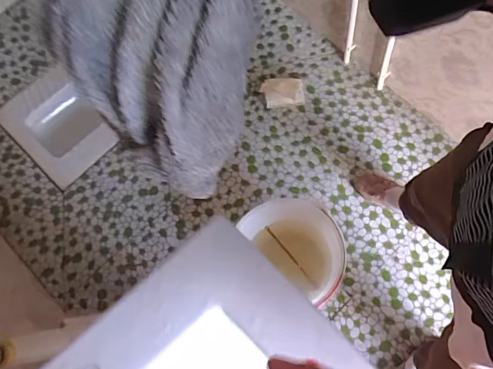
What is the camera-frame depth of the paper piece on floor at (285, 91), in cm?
141.6
